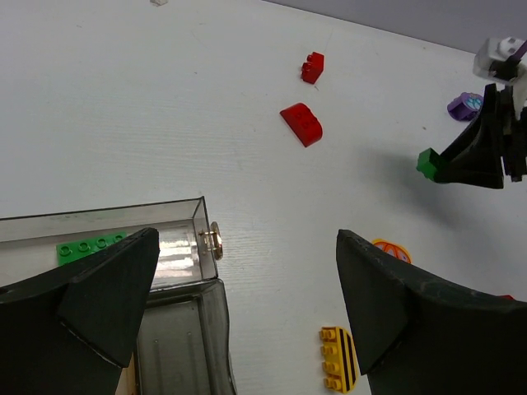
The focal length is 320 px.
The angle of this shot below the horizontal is 61 deg.
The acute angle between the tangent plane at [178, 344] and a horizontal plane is 1 deg.
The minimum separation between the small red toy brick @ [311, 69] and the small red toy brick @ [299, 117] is 63 millimeters.
